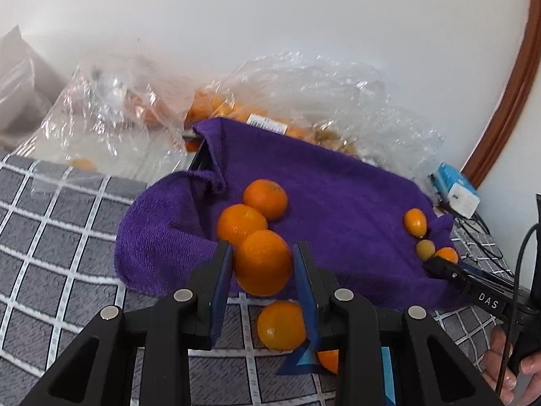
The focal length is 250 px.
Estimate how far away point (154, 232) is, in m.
0.139
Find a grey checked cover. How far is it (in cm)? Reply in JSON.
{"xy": [59, 258], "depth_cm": 12.7}
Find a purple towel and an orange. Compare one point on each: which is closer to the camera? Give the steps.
Purple towel: pixel (347, 206), depth: about 29.5 cm
Orange: pixel (262, 264), depth: about 10.6 cm
Compare the depths: 10.6 < 29.5
Closer to the camera: orange
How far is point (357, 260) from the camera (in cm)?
22.3
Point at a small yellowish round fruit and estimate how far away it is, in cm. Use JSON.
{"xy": [426, 248], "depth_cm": 24.4}
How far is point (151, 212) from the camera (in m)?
0.149
